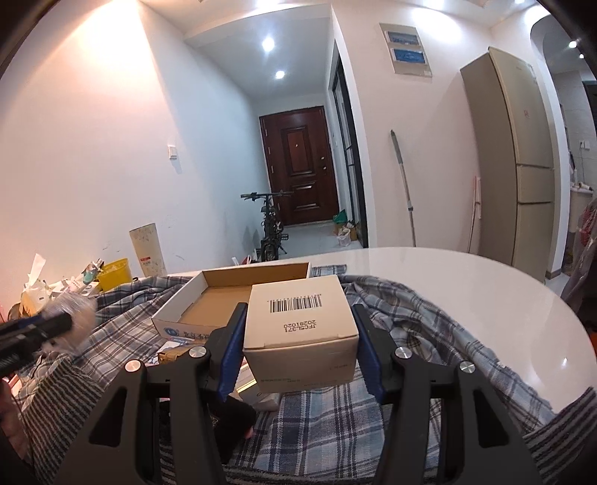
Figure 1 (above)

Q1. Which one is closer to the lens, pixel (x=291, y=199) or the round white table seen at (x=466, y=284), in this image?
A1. round white table seen at (x=466, y=284)

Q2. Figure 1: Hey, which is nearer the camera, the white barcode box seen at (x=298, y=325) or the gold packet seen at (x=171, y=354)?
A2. white barcode box

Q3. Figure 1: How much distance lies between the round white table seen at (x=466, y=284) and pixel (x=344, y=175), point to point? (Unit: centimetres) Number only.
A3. 320.7

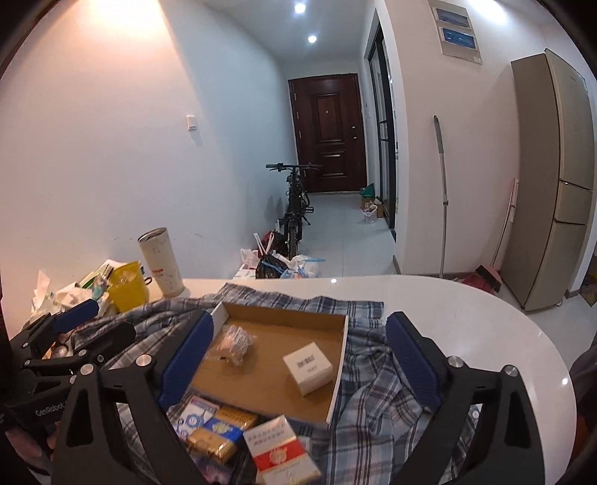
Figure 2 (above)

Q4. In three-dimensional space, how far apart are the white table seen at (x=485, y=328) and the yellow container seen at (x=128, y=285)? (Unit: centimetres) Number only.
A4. 78.4

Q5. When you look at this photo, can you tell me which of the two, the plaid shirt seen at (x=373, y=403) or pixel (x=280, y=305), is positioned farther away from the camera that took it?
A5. pixel (x=280, y=305)

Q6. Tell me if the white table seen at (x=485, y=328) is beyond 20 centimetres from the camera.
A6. Yes

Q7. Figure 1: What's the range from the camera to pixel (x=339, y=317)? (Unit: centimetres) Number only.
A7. 10.0

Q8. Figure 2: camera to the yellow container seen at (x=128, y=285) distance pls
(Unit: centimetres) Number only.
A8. 44.5

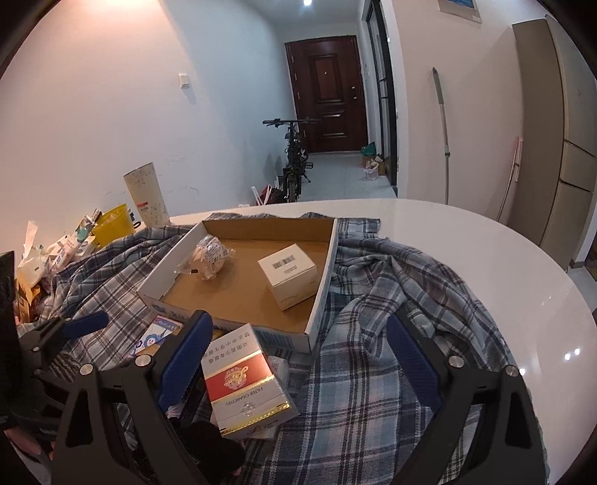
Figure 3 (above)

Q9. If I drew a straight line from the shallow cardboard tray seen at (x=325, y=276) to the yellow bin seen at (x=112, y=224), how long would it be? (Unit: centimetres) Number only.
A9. 50.9

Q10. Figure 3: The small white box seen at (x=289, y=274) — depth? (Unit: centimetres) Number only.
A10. 23.6

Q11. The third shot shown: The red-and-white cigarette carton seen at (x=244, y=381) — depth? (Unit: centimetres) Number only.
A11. 14.4

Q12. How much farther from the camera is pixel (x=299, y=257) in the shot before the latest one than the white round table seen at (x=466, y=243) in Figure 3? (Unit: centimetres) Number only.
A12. 146.3

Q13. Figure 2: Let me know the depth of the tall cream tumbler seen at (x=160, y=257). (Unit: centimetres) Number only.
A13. 47.5

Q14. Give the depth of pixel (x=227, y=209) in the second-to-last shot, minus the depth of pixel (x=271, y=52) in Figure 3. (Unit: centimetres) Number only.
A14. -60.2

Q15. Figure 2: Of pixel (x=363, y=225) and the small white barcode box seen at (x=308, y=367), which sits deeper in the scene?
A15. pixel (x=363, y=225)

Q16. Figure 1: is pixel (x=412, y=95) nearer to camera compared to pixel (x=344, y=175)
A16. Yes

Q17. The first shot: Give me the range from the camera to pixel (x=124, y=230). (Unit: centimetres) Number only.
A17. 85.2

